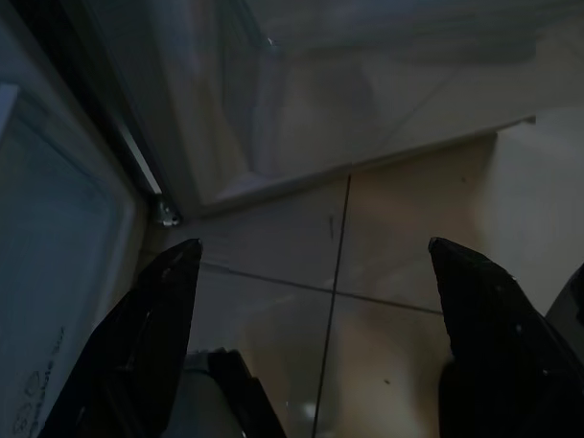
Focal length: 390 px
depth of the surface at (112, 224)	43.2 cm.
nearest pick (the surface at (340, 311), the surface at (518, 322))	The surface at (518, 322).
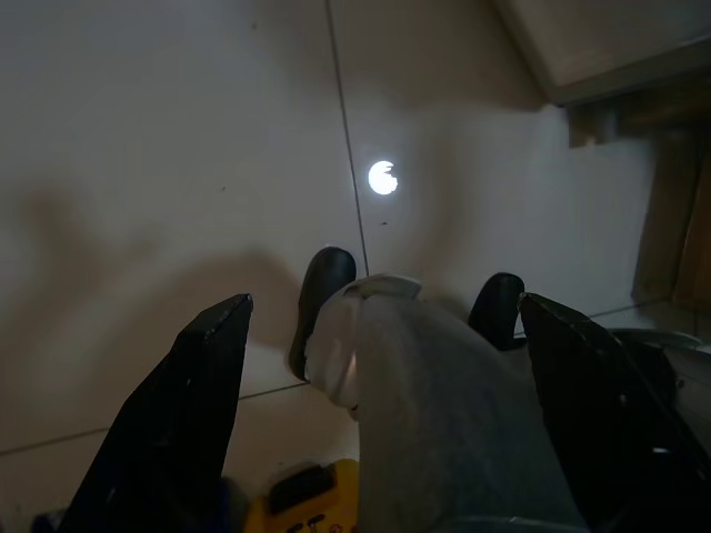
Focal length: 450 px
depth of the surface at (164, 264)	59.8 cm.
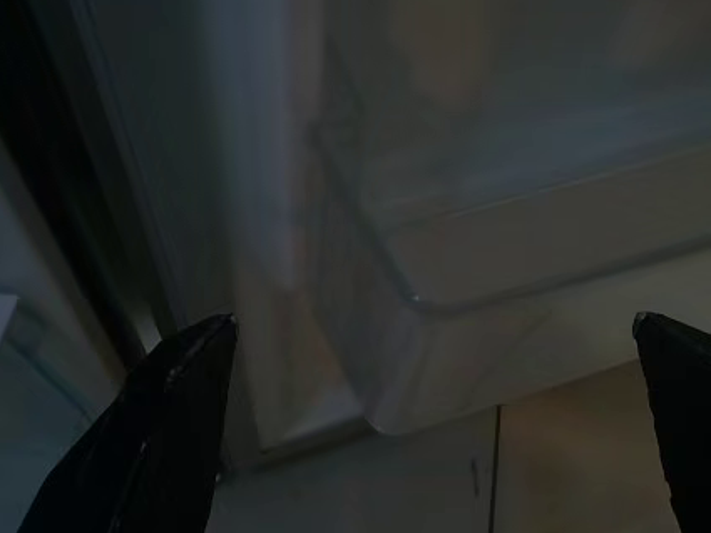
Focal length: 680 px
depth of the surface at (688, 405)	9.2 cm.
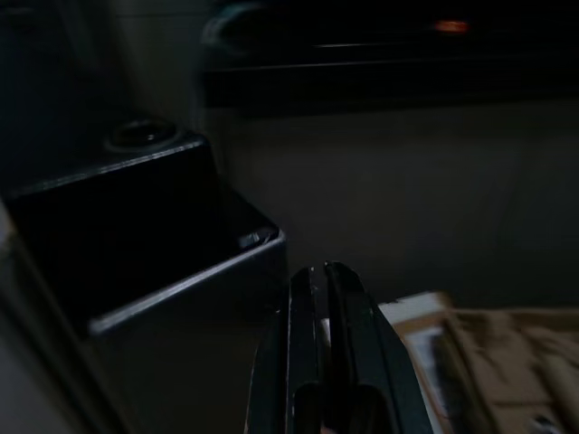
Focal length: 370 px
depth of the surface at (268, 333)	7.8 cm.
